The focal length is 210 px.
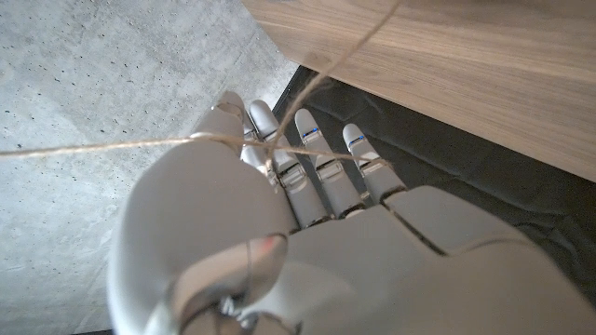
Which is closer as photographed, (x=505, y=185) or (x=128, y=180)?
(x=505, y=185)

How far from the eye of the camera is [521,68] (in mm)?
221

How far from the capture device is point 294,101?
2.626 ft

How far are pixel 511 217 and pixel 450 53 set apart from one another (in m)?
0.23

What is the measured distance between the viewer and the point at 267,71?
33.44 inches

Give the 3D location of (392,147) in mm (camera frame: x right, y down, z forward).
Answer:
(217, -52, 455)

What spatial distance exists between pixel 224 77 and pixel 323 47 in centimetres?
42.4

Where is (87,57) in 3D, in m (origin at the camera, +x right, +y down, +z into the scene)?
(-0.577, -0.298, 0.580)

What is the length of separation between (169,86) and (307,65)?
48.1 cm

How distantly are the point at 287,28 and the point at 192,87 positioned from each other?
1.282 ft

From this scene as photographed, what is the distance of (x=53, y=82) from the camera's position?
1.873 ft

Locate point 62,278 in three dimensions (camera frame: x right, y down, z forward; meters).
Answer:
(-0.951, 0.401, 0.856)

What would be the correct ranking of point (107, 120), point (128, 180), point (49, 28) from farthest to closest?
point (128, 180) > point (107, 120) > point (49, 28)

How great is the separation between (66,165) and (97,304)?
2.371ft

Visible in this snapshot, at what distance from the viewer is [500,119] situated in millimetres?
299

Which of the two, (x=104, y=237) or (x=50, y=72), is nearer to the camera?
(x=50, y=72)

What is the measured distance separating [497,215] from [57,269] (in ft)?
4.52

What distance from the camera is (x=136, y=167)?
30.89 inches

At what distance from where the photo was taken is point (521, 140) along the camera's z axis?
302 mm

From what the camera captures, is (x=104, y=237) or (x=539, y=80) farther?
(x=104, y=237)

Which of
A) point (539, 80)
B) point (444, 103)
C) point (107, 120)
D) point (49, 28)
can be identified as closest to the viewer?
point (539, 80)

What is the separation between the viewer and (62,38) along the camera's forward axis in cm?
54.2

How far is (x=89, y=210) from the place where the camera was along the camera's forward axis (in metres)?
0.78
